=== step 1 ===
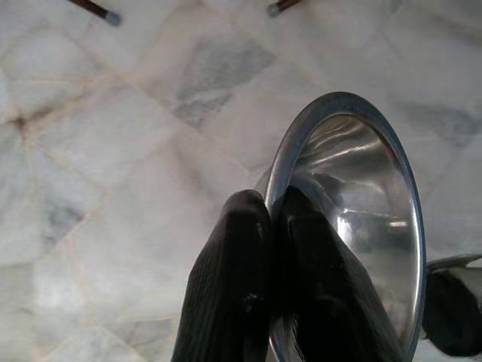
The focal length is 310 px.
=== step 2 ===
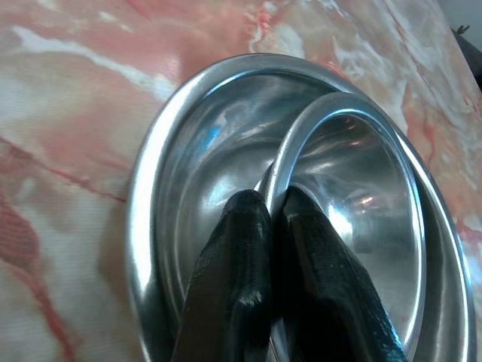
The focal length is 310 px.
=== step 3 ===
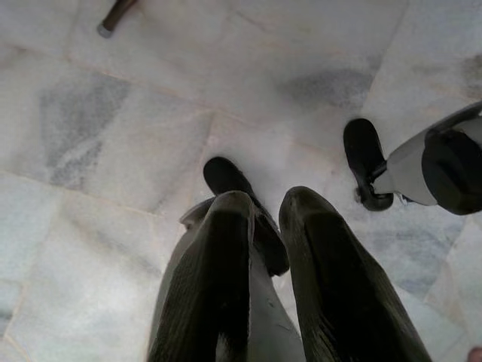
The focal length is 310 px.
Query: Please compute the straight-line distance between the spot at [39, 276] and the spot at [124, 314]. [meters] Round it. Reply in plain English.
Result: Estimated: 0.20 m.
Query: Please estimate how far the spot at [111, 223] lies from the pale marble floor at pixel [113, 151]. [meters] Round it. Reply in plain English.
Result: Approximately 0.15 m.
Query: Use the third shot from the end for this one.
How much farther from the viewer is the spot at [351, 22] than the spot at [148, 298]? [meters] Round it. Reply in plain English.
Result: Close to 0.11 m.
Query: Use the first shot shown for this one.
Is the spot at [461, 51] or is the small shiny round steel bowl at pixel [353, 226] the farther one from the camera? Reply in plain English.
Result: The spot at [461, 51] is deeper.
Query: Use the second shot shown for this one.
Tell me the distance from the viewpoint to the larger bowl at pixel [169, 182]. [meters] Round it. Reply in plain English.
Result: I'd say 0.12 m.
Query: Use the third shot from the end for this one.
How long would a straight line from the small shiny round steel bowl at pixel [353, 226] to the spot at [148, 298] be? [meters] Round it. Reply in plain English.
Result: That's roughly 0.64 m.
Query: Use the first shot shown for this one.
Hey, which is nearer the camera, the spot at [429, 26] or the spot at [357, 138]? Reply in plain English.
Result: The spot at [357, 138] is nearer.
